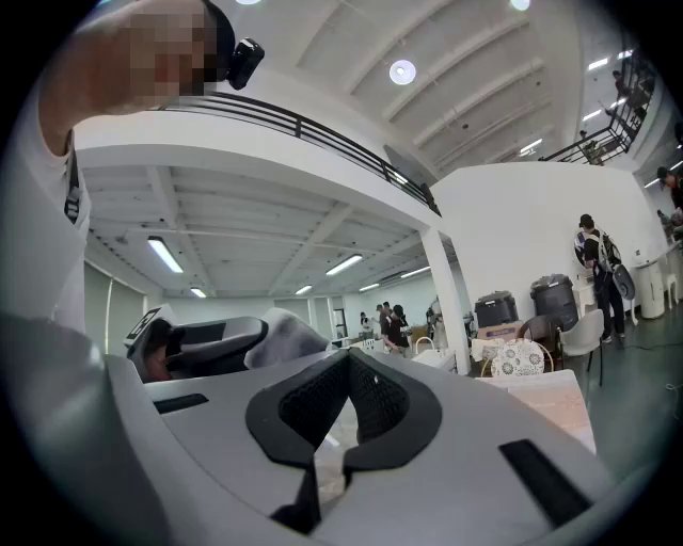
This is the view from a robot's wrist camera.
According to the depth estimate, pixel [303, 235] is 2.37 m from the camera.
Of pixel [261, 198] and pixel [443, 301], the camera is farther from pixel [443, 301].
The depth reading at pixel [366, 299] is 5.95 m.
